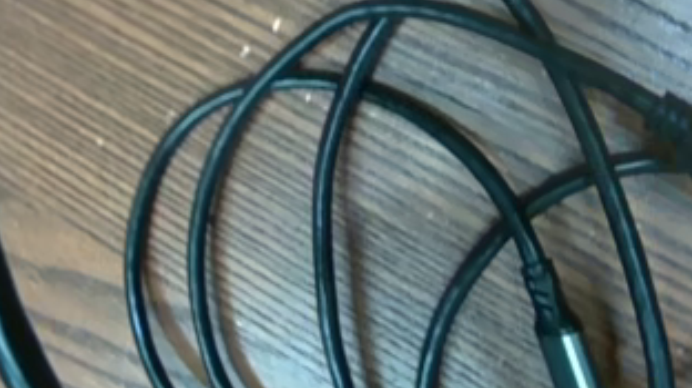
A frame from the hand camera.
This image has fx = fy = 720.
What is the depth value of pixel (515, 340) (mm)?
Around 175 mm.
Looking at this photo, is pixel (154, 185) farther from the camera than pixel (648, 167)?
yes
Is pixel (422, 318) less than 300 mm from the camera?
yes
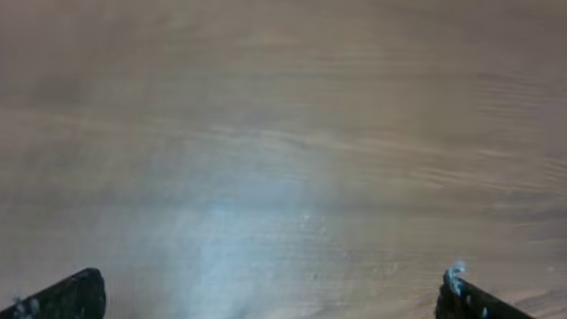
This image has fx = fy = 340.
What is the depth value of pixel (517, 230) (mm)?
Around 384 mm.
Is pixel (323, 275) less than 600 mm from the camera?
yes
